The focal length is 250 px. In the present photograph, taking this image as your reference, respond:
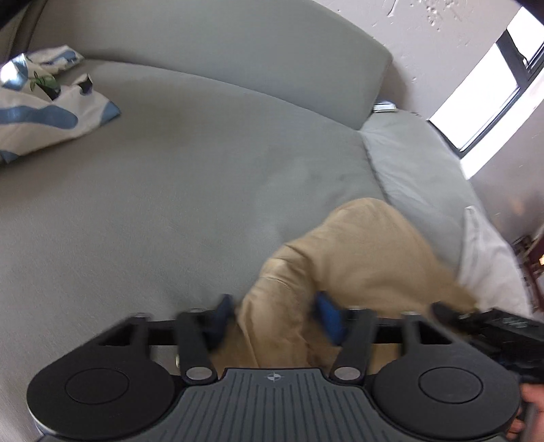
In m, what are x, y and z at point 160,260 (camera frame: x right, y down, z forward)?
(-0.077, 0.014, 0.156)

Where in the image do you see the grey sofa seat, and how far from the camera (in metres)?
(153,204), 0.179 metres

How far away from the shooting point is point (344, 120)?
52.2cm

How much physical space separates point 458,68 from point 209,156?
886mm

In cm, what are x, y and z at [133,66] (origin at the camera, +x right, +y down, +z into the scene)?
(-24.3, -29.5, 30.2)

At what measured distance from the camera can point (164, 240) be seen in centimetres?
16.7

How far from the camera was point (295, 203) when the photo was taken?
0.259 metres

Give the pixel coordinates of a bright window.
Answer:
(486, 85)

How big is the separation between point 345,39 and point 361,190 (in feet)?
1.225

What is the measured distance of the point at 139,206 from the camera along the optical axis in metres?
0.172

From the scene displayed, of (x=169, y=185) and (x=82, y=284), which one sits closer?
(x=82, y=284)

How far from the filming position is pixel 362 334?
80mm

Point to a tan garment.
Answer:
(357,248)

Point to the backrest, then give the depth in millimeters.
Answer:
(238, 51), 383 millimeters

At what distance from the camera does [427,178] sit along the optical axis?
0.416m

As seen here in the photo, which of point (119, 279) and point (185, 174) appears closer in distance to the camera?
point (119, 279)

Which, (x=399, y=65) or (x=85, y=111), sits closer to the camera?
(x=85, y=111)

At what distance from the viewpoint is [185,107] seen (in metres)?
0.280

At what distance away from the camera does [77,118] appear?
167 millimetres

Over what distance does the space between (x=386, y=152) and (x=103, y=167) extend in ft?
1.621

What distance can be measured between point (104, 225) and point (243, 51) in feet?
1.409
